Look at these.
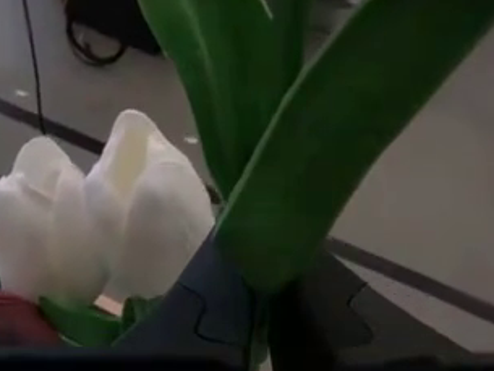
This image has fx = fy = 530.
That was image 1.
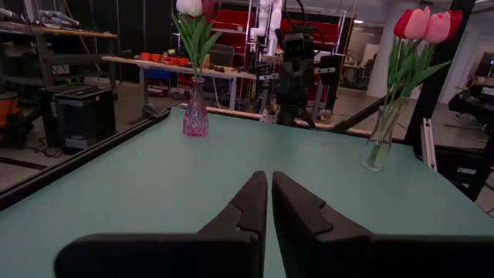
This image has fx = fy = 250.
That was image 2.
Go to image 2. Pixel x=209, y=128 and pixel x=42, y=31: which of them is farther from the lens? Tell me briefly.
The farther one is pixel x=42, y=31.
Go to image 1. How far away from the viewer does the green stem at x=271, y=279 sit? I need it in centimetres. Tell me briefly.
I'd estimate 9 cm.
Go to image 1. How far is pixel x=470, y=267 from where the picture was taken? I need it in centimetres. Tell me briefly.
I'd estimate 185 cm.
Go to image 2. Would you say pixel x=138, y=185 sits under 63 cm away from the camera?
yes
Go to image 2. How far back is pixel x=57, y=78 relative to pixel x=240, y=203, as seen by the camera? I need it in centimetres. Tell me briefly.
It's 313 cm deeper.
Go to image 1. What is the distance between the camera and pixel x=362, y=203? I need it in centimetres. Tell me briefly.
Close to 198 cm.
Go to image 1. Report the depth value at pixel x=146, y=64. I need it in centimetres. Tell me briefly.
About 236 cm from the camera.
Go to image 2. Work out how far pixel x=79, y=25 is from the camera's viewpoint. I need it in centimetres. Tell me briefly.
It's roughly 378 cm from the lens.
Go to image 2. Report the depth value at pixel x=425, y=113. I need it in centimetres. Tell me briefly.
Close to 68 cm.
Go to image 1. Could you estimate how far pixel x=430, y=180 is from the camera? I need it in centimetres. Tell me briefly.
About 216 cm.
